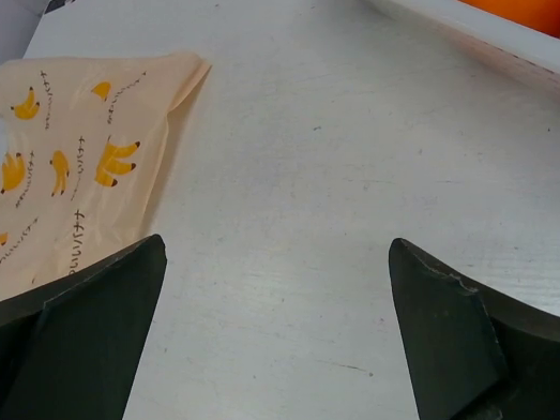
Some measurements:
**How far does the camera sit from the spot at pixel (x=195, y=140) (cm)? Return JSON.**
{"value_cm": 44}

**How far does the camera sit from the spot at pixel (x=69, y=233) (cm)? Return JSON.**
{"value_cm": 44}

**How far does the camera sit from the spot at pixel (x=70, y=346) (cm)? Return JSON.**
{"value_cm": 9}

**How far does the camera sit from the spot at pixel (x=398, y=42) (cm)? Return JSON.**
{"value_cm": 35}

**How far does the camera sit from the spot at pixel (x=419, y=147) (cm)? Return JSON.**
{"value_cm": 30}

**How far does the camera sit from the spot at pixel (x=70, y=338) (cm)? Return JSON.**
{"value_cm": 9}

